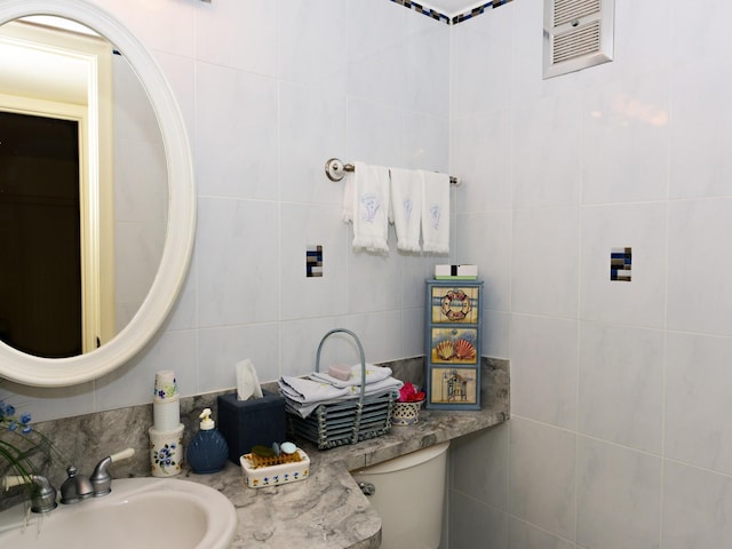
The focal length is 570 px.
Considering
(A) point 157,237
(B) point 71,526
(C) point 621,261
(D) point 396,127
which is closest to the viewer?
(B) point 71,526

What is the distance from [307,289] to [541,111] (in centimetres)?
93

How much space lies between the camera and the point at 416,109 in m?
2.00

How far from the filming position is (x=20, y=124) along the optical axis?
3.90 ft

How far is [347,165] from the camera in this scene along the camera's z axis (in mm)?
1771

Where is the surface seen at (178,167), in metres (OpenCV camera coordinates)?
(-0.45, -0.26, 1.39)

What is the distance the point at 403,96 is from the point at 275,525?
1417 mm

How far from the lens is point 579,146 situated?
68.1 inches

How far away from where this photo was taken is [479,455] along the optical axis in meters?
2.04

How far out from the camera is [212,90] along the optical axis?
1.50 metres

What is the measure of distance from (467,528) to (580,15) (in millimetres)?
1754

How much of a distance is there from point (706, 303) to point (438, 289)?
773mm

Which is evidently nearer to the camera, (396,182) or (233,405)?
(233,405)

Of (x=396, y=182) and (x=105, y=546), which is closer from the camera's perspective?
(x=105, y=546)

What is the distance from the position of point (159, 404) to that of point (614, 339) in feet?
4.08

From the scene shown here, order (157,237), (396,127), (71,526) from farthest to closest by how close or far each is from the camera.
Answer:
(396,127)
(157,237)
(71,526)

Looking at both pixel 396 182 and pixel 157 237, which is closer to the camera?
pixel 157 237

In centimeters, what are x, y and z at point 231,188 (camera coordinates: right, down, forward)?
(-36, -23, 154)

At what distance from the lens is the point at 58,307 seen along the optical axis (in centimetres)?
124

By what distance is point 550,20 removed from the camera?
1792mm

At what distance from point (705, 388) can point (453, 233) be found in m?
0.95

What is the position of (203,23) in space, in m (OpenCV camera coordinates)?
(-0.42, -0.64, 1.48)

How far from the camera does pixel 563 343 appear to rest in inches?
70.1
